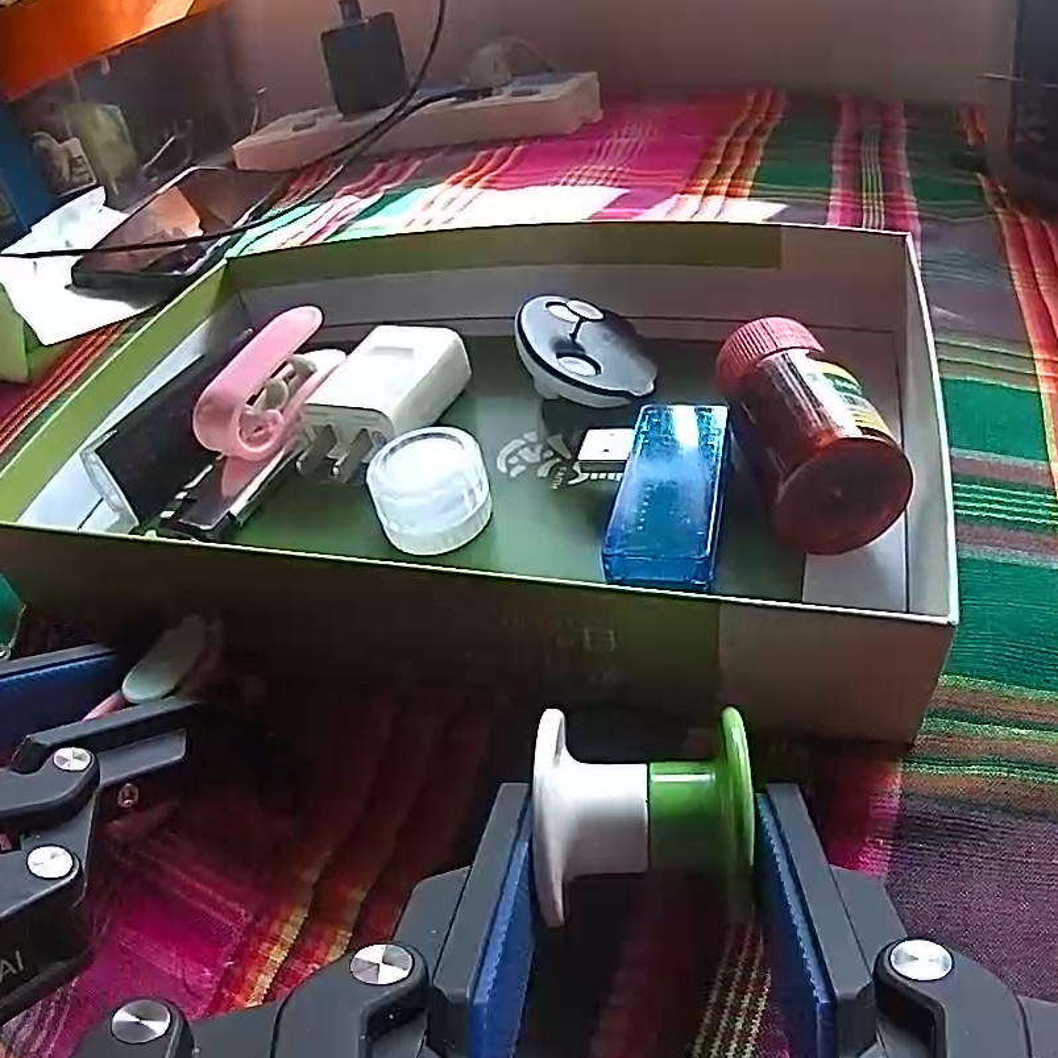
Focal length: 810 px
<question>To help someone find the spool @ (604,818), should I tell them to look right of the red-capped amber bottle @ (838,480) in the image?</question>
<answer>No</answer>
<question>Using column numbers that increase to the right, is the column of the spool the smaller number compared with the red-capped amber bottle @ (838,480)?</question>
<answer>Yes</answer>
